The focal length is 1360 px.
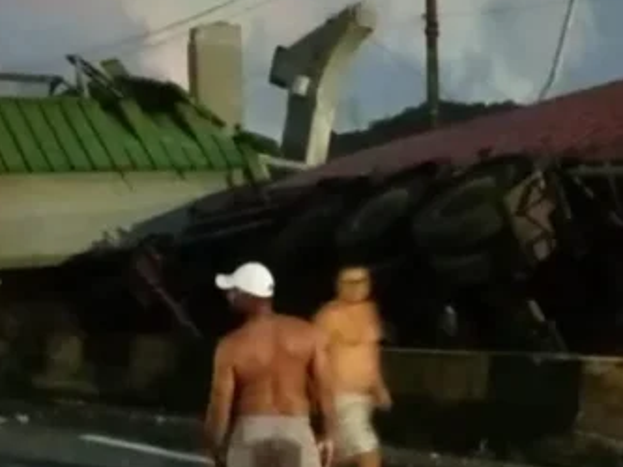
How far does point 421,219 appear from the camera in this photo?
12.2 meters

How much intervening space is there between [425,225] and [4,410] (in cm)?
655

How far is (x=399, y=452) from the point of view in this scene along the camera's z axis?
11.6 metres

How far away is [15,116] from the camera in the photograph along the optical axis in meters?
19.4

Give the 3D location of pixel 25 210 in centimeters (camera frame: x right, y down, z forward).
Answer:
(-389, -32, 1841)

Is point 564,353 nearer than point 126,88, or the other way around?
point 564,353

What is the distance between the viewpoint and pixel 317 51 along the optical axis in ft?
69.8

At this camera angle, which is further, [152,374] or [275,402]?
[152,374]

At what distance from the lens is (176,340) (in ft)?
51.2

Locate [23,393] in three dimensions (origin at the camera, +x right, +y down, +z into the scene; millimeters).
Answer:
(-3914, 2173, 18349)

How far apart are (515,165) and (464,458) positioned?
2.59 meters

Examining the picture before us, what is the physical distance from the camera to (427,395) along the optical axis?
1198 cm

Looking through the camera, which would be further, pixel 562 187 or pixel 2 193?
pixel 2 193

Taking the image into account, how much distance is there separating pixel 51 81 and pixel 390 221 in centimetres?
922

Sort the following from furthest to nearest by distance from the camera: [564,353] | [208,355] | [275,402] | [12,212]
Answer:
[12,212], [208,355], [564,353], [275,402]

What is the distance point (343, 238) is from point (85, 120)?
806cm

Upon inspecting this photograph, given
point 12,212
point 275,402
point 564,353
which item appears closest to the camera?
point 275,402

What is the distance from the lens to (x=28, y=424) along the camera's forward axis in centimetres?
1441

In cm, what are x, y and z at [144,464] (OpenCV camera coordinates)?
(-137, 190, 1110)

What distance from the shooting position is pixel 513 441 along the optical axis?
36.0ft

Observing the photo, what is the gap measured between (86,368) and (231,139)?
17.0ft

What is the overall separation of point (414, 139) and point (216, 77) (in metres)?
6.04

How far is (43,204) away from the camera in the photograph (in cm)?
1868
